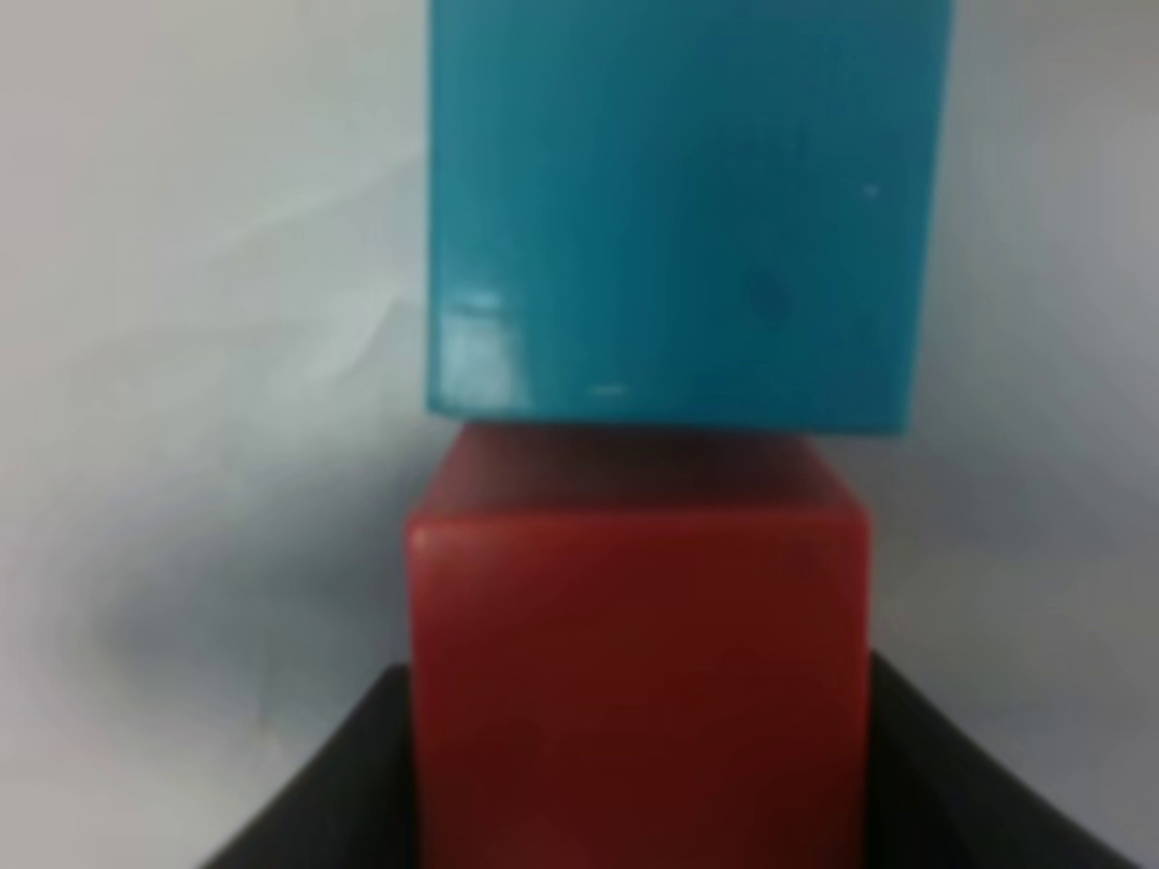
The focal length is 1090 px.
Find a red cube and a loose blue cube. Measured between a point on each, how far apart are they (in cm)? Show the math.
Red cube: pixel (634, 672), depth ≈ 9.3 cm
Loose blue cube: pixel (689, 207), depth ≈ 8.6 cm
Difference in the image plane ≈ 3.8 cm
Depth difference = 9.3 - 8.6 = 0.7 cm
Distance = sqrt(difference in the image plane^2 + depth difference^2) = sqrt(3.8^2 + 0.7^2) = 3.9 cm
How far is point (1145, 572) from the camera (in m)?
0.12
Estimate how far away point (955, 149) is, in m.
0.12
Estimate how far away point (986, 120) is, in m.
0.12
